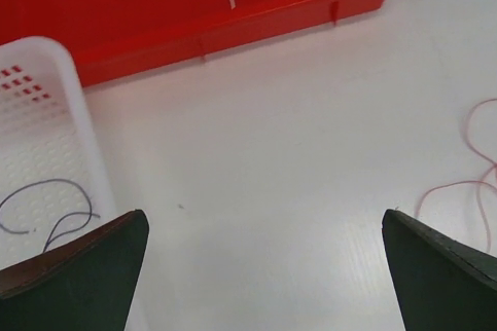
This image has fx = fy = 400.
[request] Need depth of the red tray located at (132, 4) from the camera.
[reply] Looks like 18.0 in.
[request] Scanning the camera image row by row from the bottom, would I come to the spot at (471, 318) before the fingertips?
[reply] Yes.
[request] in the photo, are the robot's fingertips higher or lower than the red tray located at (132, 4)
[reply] The robot's fingertips are lower in the photo.
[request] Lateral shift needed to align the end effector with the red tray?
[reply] 5.6 in to the left, approximately.
